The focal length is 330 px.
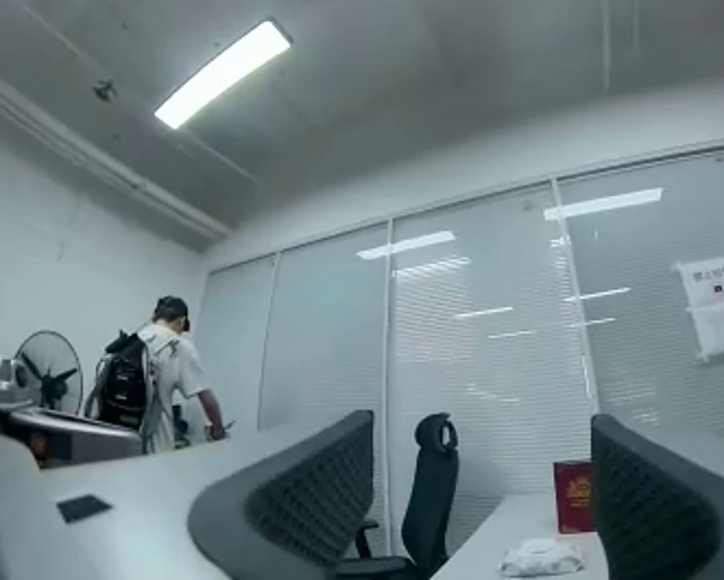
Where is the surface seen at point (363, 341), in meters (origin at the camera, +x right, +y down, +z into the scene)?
(0.002, 0.311, 2.071)

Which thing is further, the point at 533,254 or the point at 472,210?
the point at 472,210

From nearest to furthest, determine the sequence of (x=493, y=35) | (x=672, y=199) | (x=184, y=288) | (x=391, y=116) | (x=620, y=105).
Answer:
(x=672, y=199) < (x=620, y=105) < (x=493, y=35) < (x=391, y=116) < (x=184, y=288)

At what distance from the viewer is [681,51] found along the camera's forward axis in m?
1.210

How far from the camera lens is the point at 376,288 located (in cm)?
213.7

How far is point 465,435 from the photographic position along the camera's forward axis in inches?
60.13

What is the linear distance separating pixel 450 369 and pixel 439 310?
1.095 feet

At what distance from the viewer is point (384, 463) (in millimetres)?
1745

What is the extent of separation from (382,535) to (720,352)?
6.299 ft

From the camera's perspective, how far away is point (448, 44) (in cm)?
212.2

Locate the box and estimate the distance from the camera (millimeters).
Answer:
(572, 496), 778 millimeters

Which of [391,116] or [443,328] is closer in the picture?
[443,328]

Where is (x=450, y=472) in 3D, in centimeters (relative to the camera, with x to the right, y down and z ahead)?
(29.3, 69.4, 115.3)

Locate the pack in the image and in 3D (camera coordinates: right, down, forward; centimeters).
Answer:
(546,557), at (37.3, 64.7, 58.8)

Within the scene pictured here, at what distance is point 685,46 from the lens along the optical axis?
3.907 feet

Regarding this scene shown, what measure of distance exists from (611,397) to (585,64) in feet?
7.347

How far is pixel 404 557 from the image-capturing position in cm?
139.5

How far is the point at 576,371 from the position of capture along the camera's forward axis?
4.187 feet

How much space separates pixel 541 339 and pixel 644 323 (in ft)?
1.634
